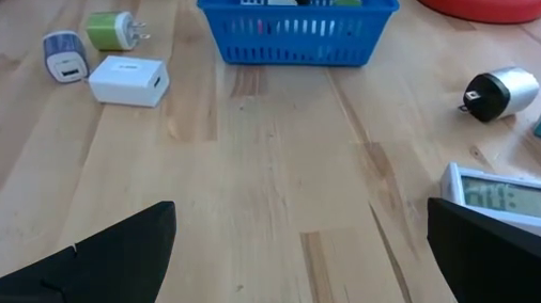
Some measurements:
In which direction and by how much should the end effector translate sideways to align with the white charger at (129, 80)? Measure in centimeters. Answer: Left: 11.9 cm.
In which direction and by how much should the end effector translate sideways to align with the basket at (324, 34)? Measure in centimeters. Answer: Right: 2.8 cm.
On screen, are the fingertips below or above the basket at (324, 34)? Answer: Below.
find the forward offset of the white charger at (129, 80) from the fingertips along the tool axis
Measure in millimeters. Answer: Approximately 165 mm.
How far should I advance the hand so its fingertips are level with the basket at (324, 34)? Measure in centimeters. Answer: Approximately 19.8 cm.
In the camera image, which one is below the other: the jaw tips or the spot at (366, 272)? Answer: The spot at (366, 272).
